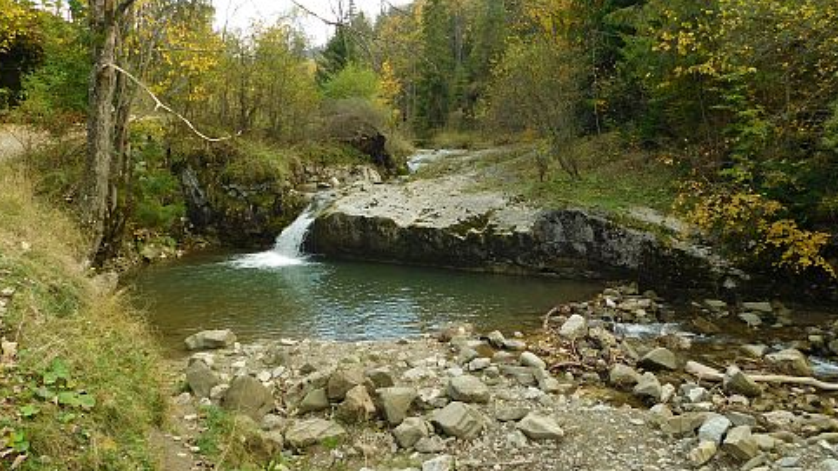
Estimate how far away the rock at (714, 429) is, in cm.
478.1
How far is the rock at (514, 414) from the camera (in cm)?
530.5
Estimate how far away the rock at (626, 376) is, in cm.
639.8
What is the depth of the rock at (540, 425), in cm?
483.6
